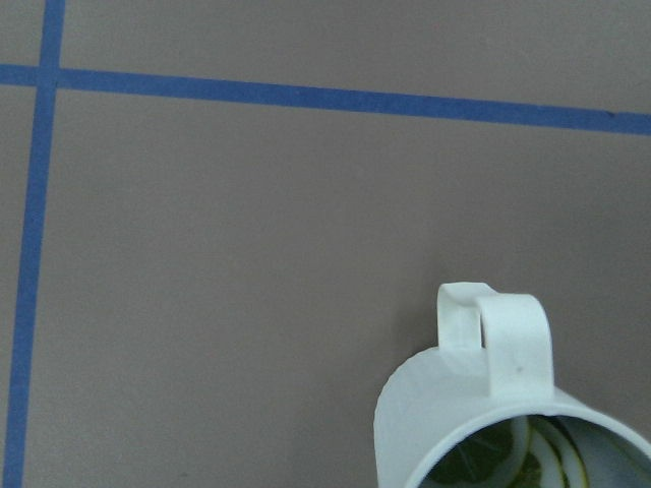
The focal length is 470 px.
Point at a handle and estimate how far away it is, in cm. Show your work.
Pixel: (512, 319)
Edge pixels: (495, 292), (495, 395)
Span in the image = 395 - 292 = 103 px
Actual span: about 3.3 cm
Depth = focal length * actual span / span in the image = 470 * 3.3 / 103 = 15.1 cm
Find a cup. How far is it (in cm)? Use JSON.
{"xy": [486, 375], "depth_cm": 15.5}
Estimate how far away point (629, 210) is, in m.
0.216
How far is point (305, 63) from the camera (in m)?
0.222
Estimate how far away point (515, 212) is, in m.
0.218
